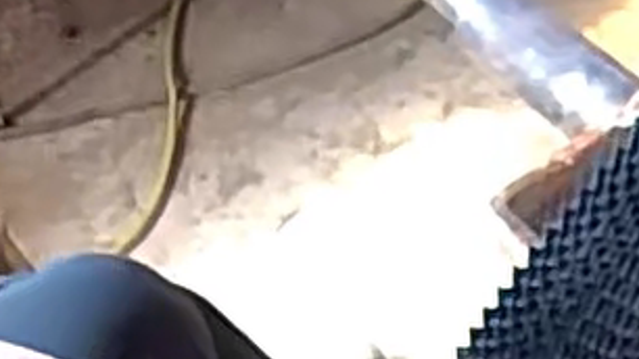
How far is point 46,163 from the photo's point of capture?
4.135 feet

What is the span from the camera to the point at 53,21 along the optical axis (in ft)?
4.530

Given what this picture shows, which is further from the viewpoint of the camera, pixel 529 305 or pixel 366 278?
pixel 366 278

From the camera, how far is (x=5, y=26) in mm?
1377

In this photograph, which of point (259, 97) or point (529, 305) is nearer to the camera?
point (529, 305)

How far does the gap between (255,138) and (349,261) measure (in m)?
0.162

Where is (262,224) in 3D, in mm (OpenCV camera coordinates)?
(-51, 39, 1200)

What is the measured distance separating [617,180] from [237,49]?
99.3 cm

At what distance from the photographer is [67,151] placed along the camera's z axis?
1.257m

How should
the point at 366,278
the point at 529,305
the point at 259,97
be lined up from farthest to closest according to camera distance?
the point at 259,97, the point at 366,278, the point at 529,305

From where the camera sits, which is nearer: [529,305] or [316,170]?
[529,305]

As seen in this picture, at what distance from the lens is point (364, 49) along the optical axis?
134.8 centimetres

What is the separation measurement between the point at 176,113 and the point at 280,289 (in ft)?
0.750

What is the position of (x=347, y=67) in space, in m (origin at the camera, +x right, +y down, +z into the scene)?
(0.027, -0.109, 1.334)

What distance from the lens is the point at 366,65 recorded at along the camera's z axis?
1338mm

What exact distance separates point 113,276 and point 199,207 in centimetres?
59.5

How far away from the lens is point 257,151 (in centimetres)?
125.8

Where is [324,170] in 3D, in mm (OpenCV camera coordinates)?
(5, -9, 1247)

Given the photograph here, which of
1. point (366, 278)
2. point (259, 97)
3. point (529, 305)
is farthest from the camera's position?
point (259, 97)

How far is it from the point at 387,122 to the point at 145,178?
230 millimetres

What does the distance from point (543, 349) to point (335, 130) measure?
0.882 metres

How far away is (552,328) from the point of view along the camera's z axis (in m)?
0.394

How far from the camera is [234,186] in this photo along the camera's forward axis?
123.2 centimetres
